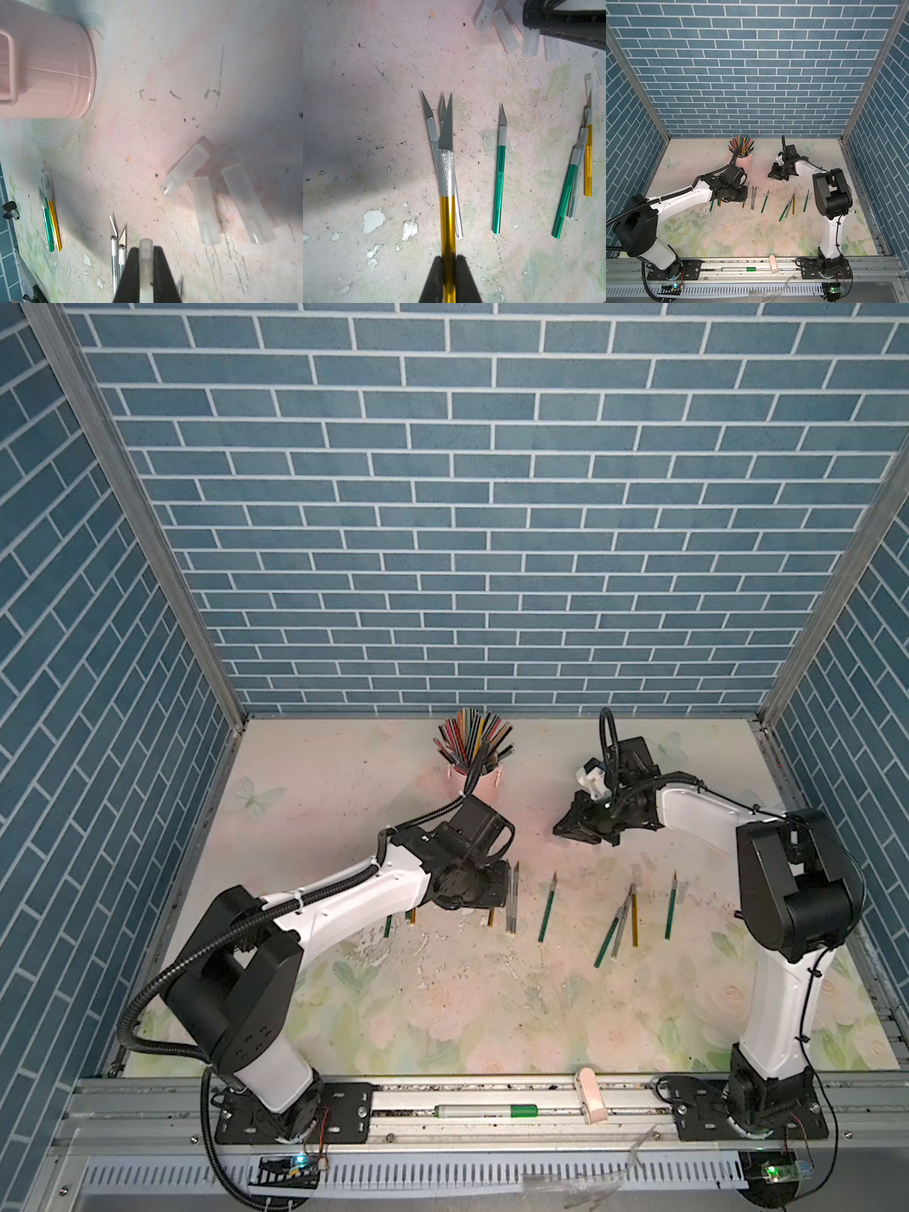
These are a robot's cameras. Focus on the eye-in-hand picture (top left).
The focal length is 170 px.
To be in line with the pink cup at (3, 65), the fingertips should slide 9cm to the left.
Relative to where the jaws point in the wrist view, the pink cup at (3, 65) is 9cm up.
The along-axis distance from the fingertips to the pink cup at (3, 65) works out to 6cm.
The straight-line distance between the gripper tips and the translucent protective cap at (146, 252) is 1cm.
